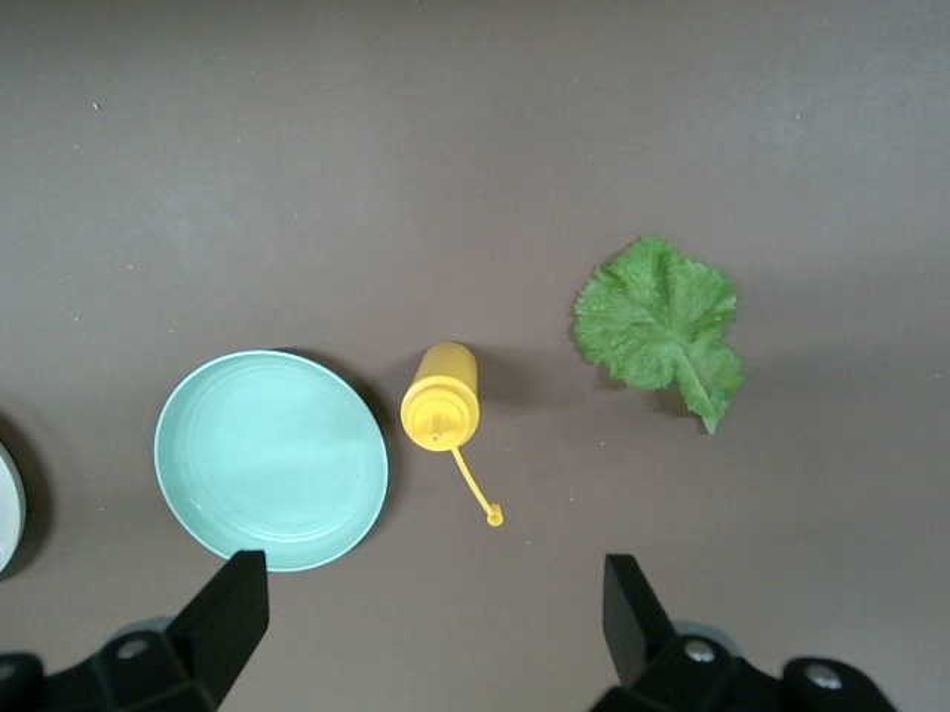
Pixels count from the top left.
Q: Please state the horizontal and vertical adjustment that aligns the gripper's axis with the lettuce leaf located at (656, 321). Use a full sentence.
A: Lining the jaws up with the lettuce leaf located at (656, 321) requires a translation of 6 inches to the right and 2 inches up.
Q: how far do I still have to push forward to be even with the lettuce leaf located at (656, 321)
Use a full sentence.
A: Projected onto the approach axis, the distance from the fingertips to the lettuce leaf located at (656, 321) comes to 12 inches.
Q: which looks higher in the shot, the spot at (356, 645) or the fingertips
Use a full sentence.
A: The fingertips are higher in the shot.
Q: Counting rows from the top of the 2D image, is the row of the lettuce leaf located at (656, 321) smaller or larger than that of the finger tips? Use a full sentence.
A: The row number is smaller for the lettuce leaf located at (656, 321).
